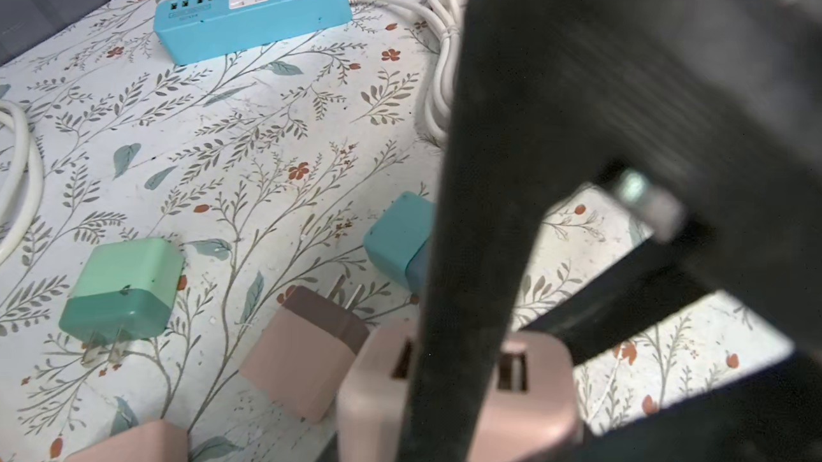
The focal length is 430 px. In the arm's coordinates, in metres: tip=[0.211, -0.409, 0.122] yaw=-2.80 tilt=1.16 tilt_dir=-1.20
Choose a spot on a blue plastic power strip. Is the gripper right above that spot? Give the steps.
Blue plastic power strip: at (288, 4)
Spot straight below the gripper: (459, 441)
Error right in the image ≈ -0.151 m
Error up in the image ≈ 0.336 m
Image right, in the arm's axes = (cos(yaw), sin(yaw)) = (cos(-2.80), sin(-2.80)) = (-0.942, -0.335)
Image up, in the arm's axes = (-sin(yaw), cos(yaw)) = (0.335, -0.942)
Move = error right · image right + error up · image up = -0.151 · (-0.942, -0.335) + 0.336 · (0.335, -0.942) = (0.255, -0.266) m
Target = tip + move = (0.211, -0.409) + (0.255, -0.266) = (0.466, -0.675) m
Length of the move = √(0.255² + (-0.266)²) = 0.368 m
Lined up (within 0.02 m)? 0.368 ≥ 0.02, so no
